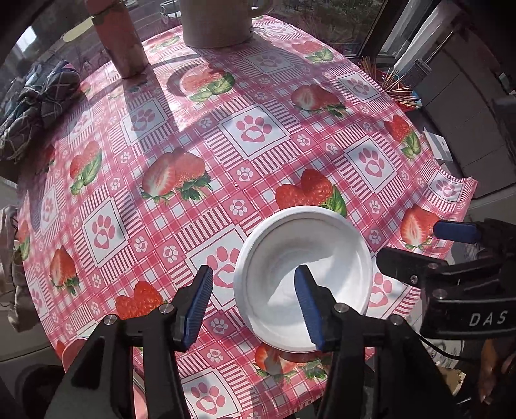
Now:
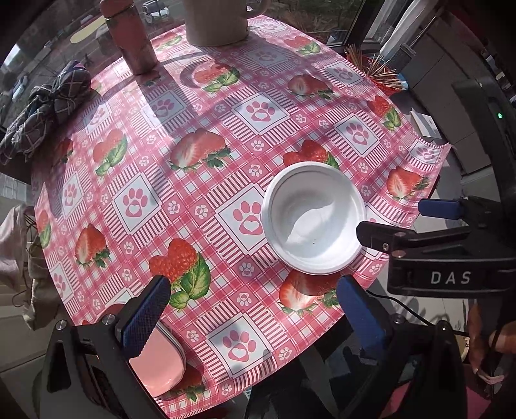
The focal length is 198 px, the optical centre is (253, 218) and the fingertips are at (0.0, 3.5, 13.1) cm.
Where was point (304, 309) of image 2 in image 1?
[282, 375]
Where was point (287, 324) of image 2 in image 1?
[260, 388]
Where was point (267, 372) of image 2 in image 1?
out of view
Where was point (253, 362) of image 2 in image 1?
[221, 417]
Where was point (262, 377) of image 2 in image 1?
out of view
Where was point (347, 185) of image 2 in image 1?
[351, 235]
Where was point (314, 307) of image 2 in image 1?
[293, 375]
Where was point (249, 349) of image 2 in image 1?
[217, 404]
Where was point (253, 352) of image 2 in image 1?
[221, 407]
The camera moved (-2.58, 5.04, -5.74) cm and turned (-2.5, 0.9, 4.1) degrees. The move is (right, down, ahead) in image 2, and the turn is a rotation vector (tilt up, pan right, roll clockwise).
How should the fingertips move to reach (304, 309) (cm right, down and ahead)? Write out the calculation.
In image 1: (282, 375)
Lens distortion: too large to triangulate
Estimated depth ≈ 24.7 cm
Right of the camera ≈ 7.1 cm
Down from the camera ≈ 12.7 cm
Offset = (right, down, depth) - fingertips = (7.1, 12.7, 24.7) - (0.0, 3.5, 13.1) = (7.1, 9.2, 11.6) cm
Between the fingers? no
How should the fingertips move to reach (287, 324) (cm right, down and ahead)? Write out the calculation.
In image 1: (260, 388)
Lens distortion: too large to triangulate
Estimated depth ≈ 24.2 cm
Right of the camera ≈ 4.6 cm
Down from the camera ≈ 14.6 cm
Offset = (right, down, depth) - fingertips = (4.6, 14.6, 24.2) - (0.0, 3.5, 13.1) = (4.6, 11.1, 11.1) cm
Between the fingers? no
